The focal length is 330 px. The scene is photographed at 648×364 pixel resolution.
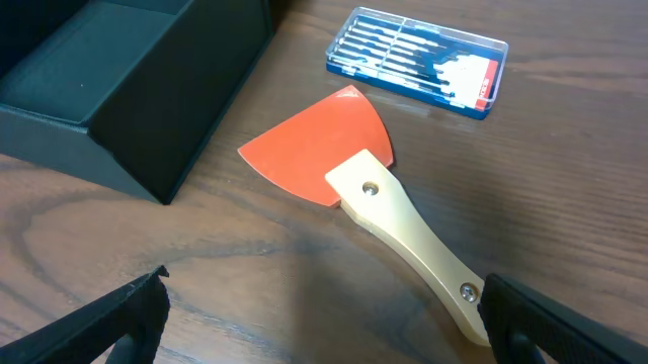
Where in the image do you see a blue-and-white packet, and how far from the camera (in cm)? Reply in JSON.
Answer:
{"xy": [420, 61], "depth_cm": 26.3}

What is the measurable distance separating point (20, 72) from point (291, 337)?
0.305 metres

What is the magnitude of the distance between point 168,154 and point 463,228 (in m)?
0.181

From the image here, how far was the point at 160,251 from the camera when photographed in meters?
0.194

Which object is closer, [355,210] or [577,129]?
[355,210]

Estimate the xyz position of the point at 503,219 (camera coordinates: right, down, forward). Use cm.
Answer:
(11.2, 2.4, 20.0)

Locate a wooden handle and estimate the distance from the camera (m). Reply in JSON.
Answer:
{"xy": [344, 167], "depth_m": 0.204}

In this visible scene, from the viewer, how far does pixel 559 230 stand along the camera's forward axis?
195mm

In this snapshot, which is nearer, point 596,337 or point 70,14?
point 596,337

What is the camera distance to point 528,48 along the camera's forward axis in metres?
0.277

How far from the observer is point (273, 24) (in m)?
0.300

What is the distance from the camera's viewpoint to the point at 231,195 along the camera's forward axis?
212 mm

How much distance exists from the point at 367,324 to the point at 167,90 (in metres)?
0.163

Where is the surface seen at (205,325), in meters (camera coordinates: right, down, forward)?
(-0.062, 0.077, 0.174)

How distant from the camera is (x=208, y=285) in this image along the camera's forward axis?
184 millimetres

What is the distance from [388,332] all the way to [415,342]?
14 mm

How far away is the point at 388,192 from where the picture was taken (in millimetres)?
195

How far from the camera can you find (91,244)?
7.76 inches
